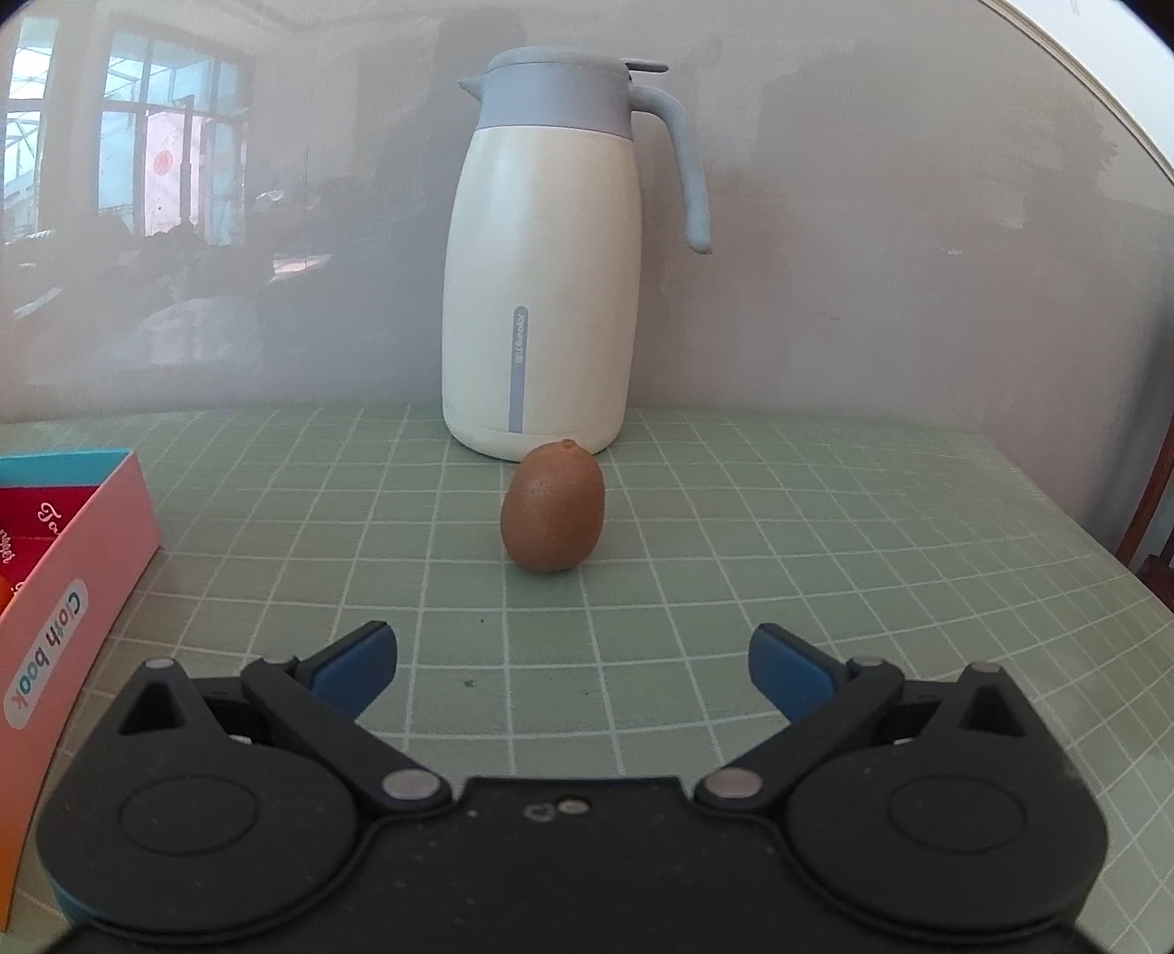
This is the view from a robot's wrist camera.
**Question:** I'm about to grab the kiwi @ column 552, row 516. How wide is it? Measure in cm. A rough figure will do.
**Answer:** 5 centimeters

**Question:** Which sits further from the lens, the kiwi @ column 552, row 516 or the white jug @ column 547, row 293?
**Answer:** the white jug

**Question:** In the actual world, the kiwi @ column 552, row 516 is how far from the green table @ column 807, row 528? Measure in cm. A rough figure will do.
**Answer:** 17 centimeters

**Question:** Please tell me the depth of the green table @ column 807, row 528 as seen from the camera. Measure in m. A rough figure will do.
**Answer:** 0.31 meters

